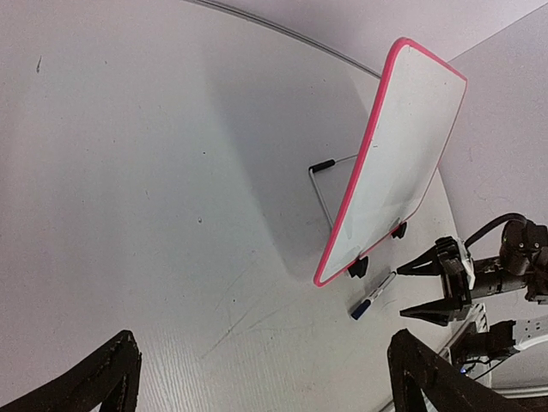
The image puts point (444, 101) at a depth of 33.6 centimeters.
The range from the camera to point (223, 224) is 31.7 centimeters.
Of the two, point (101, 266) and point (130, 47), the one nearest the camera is point (101, 266).
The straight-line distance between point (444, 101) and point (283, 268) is 31.0 centimeters.
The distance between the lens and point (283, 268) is 34.6 centimeters.
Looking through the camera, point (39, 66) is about 23.0 centimeters away.
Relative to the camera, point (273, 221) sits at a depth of 35.8 centimeters.
